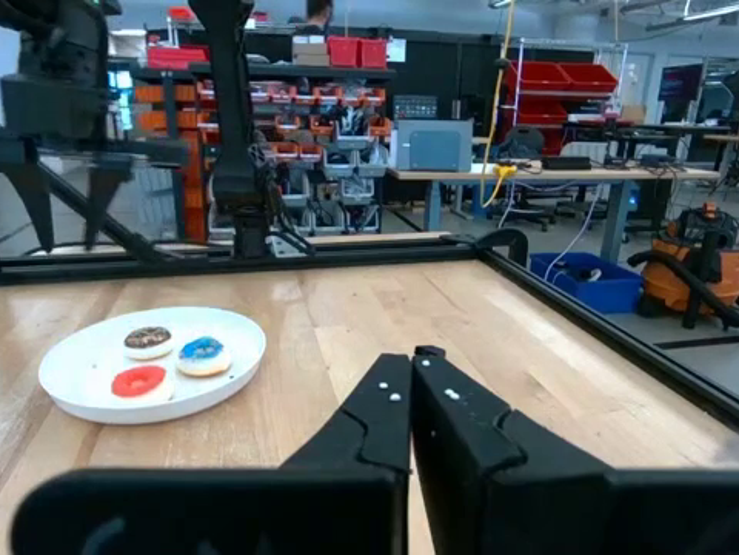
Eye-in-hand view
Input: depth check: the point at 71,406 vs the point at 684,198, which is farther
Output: point at 684,198
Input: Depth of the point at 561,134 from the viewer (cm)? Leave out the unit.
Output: 310
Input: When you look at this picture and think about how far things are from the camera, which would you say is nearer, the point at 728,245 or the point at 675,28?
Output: point at 728,245
